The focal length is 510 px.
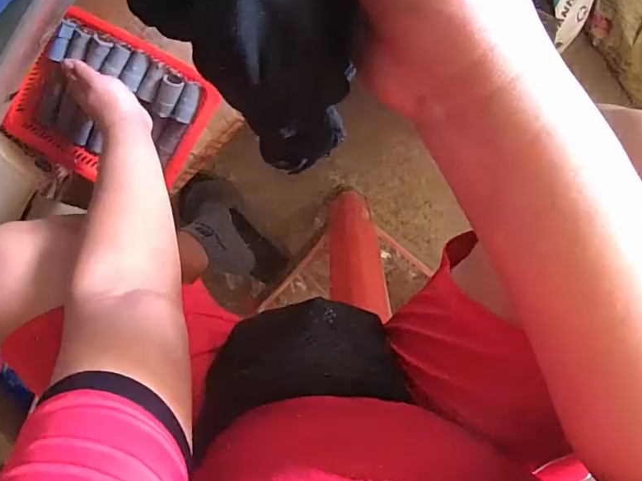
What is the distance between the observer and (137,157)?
19.77 inches

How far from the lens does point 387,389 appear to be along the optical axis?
1.275 feet

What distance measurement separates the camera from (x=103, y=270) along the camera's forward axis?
1.239 ft

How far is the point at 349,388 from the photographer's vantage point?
1.267 ft

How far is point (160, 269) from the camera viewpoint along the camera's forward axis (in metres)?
0.412

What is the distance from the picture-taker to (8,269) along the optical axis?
0.424m

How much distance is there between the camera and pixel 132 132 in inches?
20.59

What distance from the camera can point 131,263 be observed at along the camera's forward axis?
0.394 metres

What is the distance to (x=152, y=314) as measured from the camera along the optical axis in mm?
349

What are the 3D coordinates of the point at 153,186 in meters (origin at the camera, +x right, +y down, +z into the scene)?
(-0.167, -0.056, 0.489)
